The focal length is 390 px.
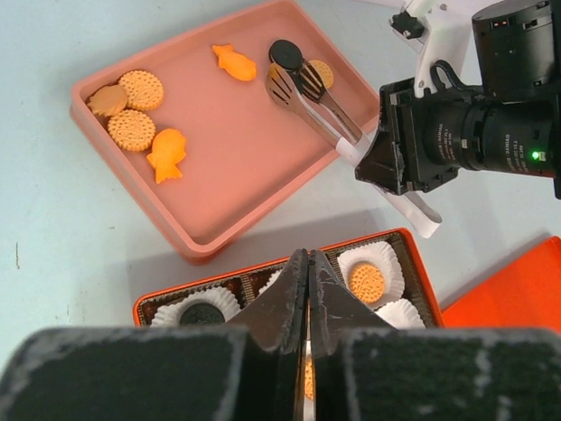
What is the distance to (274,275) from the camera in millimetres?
427

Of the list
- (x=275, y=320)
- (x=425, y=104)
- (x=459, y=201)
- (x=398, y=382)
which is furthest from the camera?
(x=459, y=201)

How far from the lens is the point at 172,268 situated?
42.3cm

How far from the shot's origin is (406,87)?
31.6cm

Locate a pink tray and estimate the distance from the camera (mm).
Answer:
[199, 236], 432 mm

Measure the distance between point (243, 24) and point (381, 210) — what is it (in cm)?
31.5

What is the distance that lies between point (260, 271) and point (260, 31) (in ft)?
1.120

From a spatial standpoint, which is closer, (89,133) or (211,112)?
(89,133)

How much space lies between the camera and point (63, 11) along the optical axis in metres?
0.476

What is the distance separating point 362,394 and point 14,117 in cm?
49.4

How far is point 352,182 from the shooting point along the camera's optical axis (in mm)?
532

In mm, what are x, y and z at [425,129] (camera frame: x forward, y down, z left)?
(315, -68, -121)

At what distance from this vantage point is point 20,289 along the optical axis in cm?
37.6

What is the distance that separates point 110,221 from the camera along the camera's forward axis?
0.419 m

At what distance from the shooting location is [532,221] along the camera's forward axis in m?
0.623

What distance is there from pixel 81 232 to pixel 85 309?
0.251ft

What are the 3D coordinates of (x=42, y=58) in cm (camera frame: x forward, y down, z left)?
(45.1, -16.9, 26.3)

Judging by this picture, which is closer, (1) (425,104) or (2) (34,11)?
(1) (425,104)
